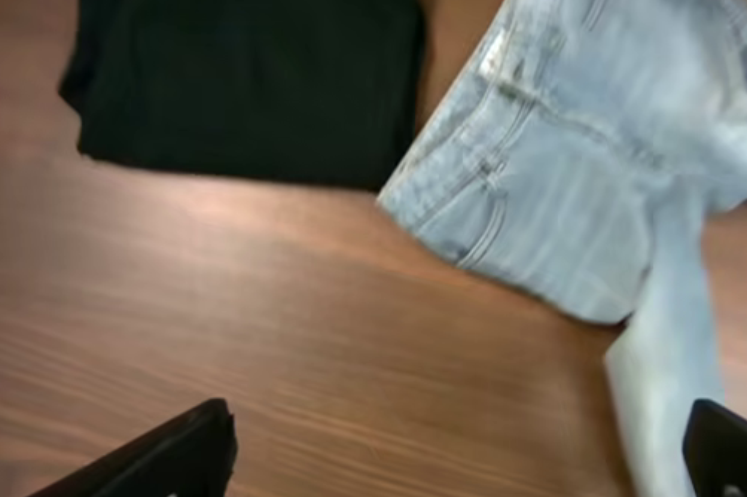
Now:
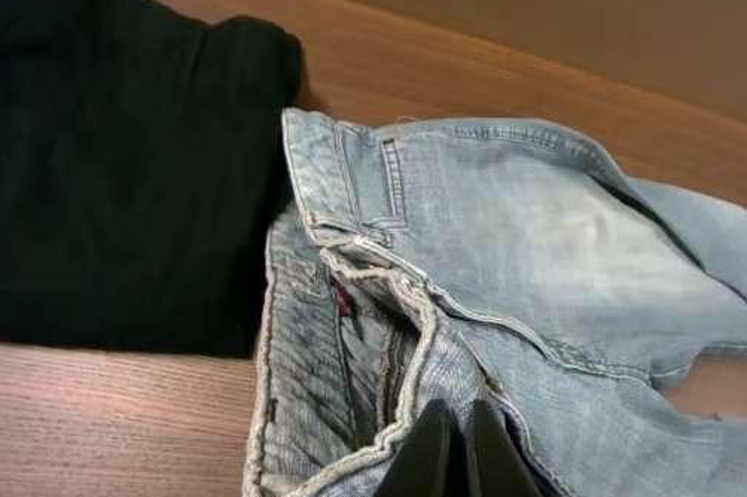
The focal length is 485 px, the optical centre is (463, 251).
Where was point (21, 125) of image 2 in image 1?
[229, 24]
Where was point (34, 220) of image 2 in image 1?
[243, 97]
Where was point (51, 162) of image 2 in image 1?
[249, 54]
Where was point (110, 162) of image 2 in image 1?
[287, 56]
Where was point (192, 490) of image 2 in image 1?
[339, 285]
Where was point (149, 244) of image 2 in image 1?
[314, 121]
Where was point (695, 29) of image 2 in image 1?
out of view
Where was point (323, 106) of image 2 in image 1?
[436, 8]
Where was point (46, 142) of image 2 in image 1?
[245, 38]
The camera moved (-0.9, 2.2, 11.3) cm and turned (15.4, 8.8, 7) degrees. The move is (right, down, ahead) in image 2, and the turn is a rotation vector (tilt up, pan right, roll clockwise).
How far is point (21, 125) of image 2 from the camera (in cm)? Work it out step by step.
Match in image 1: (229, 24)
Lens distortion: small
Without the rotation = (229, 24) rotated by (-15.4, -8.8, -7) degrees = (133, 189)
Disparity in x = 133 - 21 = 112 px
Pixels from centre = 133 - 463 = -330 px
Depth = (focal length * move right - pixels from centre * move ahead) / disparity = (485 * (-0.9) - (-330) * 11.3) / 112 = (-436.5 - (-3729)) / 112 = 3292.5 / 112 = 29.4 cm
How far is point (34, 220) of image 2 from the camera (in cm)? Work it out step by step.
Match in image 1: (243, 97)
Lens distortion: small
Without the rotation = (243, 97) rotated by (-15.4, -8.8, -7) degrees = (147, 258)
Disparity in x = 147 - 34 = 113 px
Pixels from centre = 147 - 463 = -316 px
Depth = (focal length * move right - pixels from centre * move ahead) / disparity = (485 * (-0.9) - (-316) * 11.3) / 113 = (-436.5 - (-3570.8)) / 113 = 3134.3 / 113 = 27.7 cm
